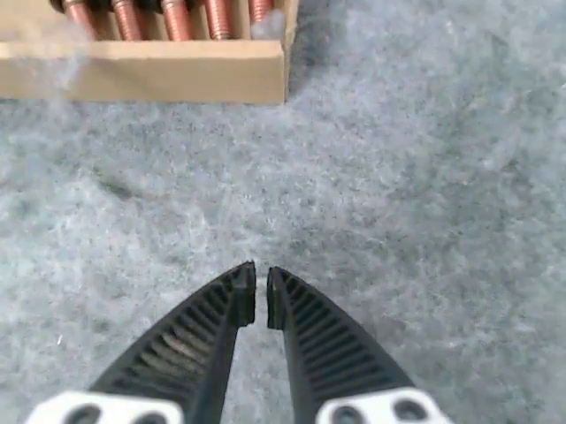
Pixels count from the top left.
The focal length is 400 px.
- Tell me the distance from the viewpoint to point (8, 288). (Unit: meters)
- Roughly 0.148 meters from the viewpoint.
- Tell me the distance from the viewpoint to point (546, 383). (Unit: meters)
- Roughly 0.138 meters from the viewpoint.
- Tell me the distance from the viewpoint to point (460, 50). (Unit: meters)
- Roughly 0.158 meters from the viewpoint.
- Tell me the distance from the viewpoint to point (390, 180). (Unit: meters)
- Roughly 0.151 meters from the viewpoint.
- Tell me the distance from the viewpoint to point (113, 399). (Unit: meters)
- Roughly 0.073 meters from the viewpoint.
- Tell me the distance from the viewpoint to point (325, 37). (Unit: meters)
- Roughly 0.161 meters from the viewpoint.
